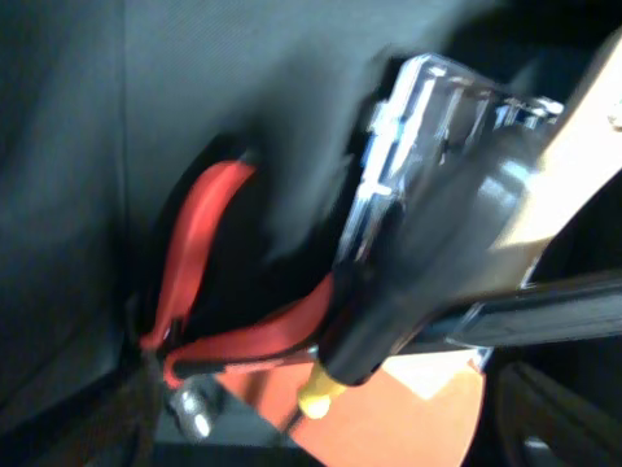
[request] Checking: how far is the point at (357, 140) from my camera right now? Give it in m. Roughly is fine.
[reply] 0.15 m
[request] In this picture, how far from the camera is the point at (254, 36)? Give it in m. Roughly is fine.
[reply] 0.14 m
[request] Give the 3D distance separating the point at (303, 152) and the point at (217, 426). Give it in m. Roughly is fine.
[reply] 0.13 m
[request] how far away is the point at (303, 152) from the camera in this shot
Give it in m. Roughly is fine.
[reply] 0.16 m
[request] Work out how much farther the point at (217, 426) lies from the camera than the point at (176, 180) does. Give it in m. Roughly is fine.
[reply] 0.03 m
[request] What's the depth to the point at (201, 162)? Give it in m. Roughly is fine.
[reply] 0.16 m
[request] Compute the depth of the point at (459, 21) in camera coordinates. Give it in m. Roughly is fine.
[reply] 0.14 m
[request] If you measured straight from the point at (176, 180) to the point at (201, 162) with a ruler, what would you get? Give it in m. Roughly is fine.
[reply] 0.01 m
